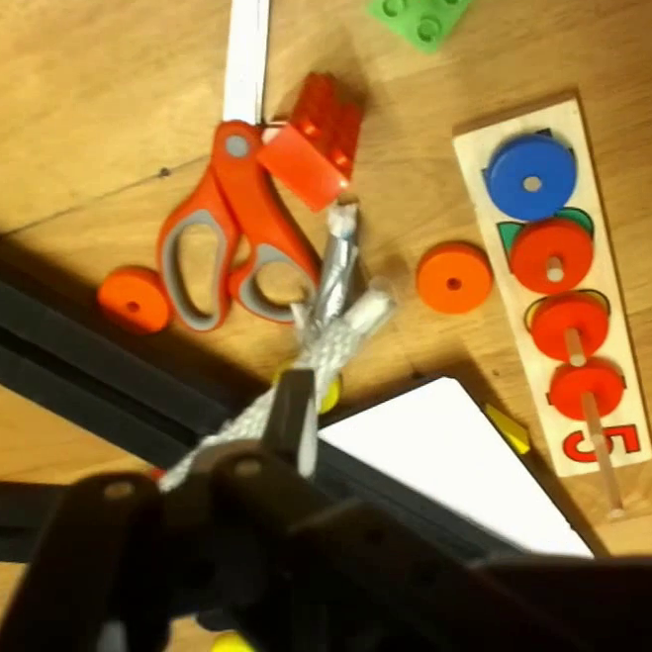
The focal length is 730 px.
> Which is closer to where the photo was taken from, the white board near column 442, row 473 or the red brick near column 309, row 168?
The red brick
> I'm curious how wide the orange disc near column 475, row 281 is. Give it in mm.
About 37 mm
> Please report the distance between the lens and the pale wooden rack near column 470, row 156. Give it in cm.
About 32.1 cm
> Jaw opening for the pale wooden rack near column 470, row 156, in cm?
About 5.5 cm
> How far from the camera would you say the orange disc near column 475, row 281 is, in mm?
About 349 mm
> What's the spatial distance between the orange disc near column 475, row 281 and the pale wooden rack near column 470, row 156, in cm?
About 6.1 cm
